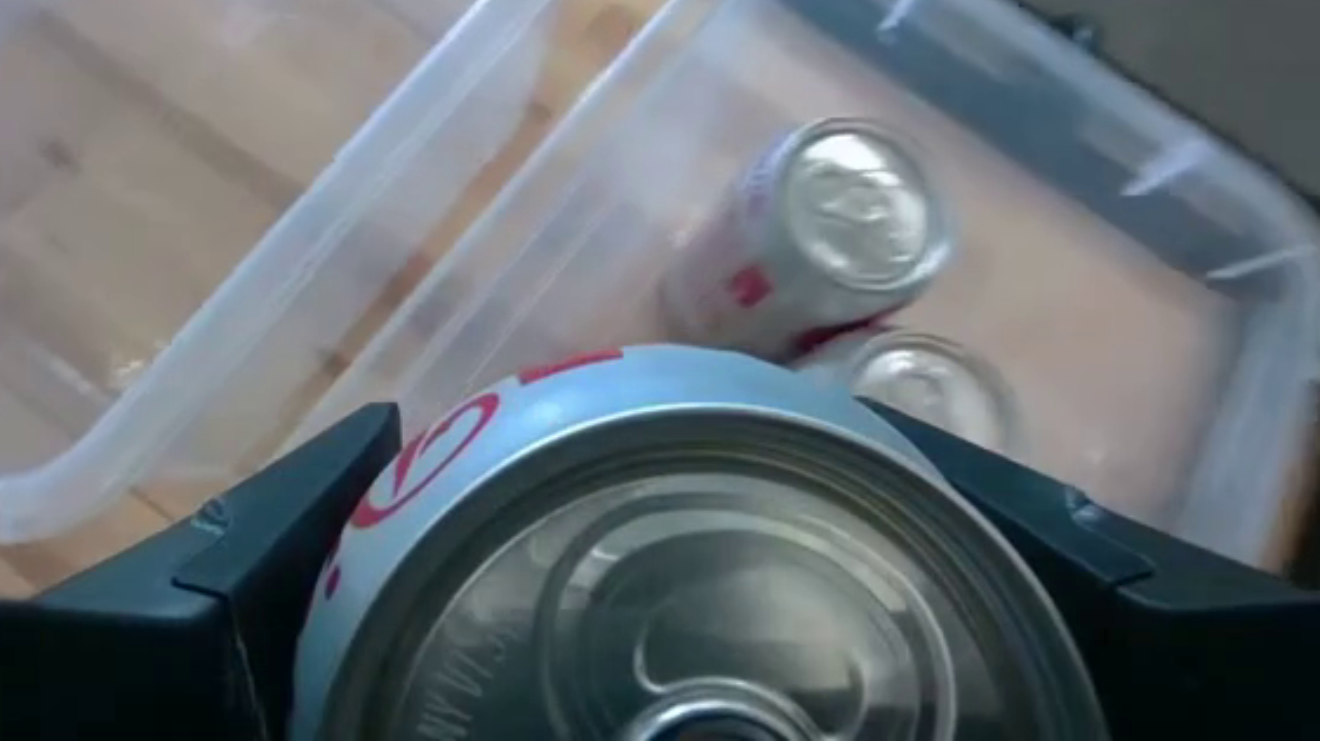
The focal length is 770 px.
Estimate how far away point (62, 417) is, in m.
0.29
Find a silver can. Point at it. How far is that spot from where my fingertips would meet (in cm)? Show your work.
Where the fingertips would meet: at (638, 446), depth ≈ 10.9 cm
Silver can: at (904, 368), depth ≈ 21.4 cm
Ahead = object depth − fingertip depth = 21.4 − 10.9 = 10.5 cm
Right of the fingertips ≈ 8.5 cm
Down from the fingertips ≈ -0.4 cm
Total distance = √(ahead² + right² + down²) = √(10.5² + 8.5² + (-0.4)²) = 13.5 cm
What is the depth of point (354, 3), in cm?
36.3
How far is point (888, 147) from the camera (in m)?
0.23
